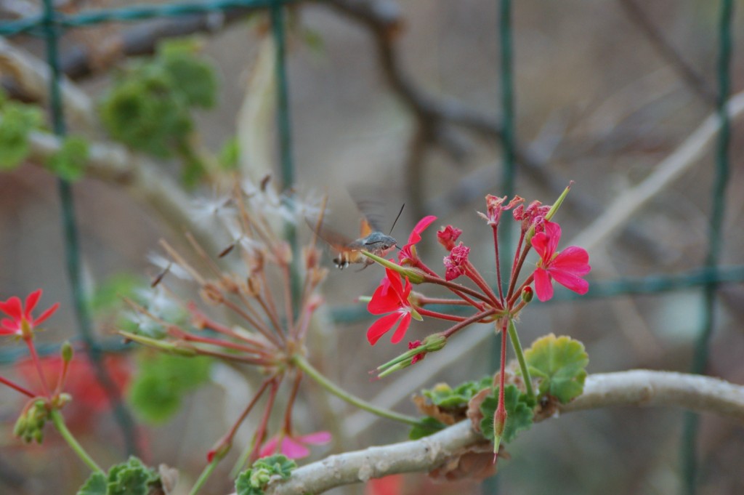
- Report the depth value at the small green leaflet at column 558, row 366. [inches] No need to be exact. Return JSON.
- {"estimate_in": 19}
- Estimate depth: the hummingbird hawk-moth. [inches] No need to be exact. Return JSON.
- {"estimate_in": 19}
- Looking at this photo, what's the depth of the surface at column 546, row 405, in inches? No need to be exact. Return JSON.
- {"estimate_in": 20}
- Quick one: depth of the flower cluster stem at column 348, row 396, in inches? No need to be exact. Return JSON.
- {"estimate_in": 20}
